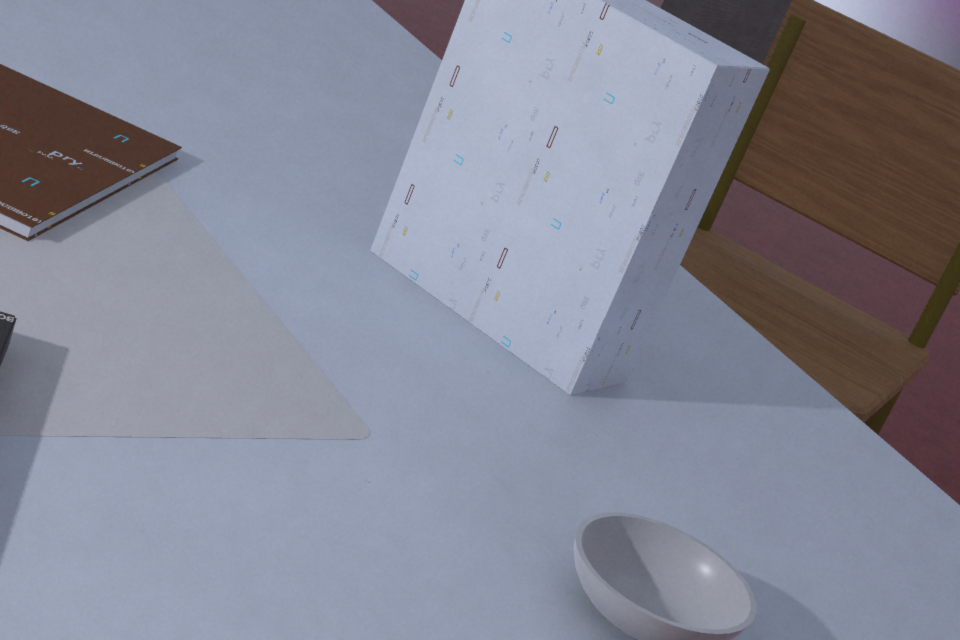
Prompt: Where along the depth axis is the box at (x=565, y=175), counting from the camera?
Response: 95.6 cm or so.

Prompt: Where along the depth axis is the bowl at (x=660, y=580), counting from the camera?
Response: 80.2 cm or so.

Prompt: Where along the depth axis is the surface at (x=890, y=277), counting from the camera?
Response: 449.9 cm or so.

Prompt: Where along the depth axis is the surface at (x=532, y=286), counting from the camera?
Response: 97.8 cm or so.

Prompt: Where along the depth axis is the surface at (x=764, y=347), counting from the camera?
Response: 116.3 cm or so.

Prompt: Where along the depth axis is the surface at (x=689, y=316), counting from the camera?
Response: 116.3 cm or so.

